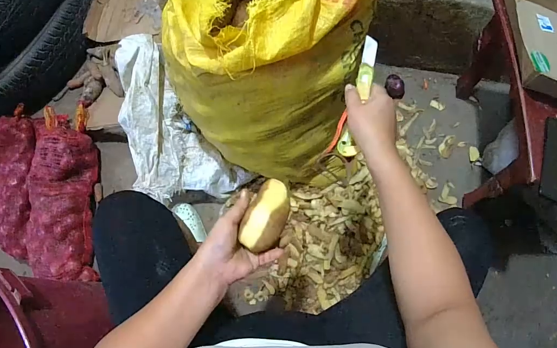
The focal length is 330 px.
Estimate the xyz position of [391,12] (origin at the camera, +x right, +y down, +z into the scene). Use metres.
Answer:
(0.299, -0.414, 0.757)

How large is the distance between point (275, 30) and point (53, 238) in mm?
874

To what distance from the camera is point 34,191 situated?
0.854 m

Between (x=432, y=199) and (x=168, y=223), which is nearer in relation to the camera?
(x=168, y=223)

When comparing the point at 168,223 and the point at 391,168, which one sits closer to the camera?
the point at 391,168

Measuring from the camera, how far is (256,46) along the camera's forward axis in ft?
1.501

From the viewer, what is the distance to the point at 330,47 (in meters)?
0.547

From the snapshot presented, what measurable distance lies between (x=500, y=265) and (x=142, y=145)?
1.029 m

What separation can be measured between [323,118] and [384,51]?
407mm

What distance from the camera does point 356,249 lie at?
83.3 centimetres

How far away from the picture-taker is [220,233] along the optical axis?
0.390 meters

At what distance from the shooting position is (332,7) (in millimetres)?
473

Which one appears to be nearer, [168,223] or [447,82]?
[168,223]

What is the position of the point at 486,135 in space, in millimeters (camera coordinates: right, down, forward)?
(642, -115, 878)

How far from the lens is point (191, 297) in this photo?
0.362m

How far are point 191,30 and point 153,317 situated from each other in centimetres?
46.6

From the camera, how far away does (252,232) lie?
39.7 cm

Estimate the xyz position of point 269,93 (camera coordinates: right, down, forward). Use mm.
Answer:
(-15, -142, 579)

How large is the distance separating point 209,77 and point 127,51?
35.4 centimetres

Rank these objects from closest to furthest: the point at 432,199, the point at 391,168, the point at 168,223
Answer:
the point at 391,168, the point at 168,223, the point at 432,199

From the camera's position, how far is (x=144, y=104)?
738mm

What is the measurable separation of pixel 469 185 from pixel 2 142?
1567mm

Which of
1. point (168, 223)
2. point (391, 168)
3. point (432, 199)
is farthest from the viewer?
point (432, 199)
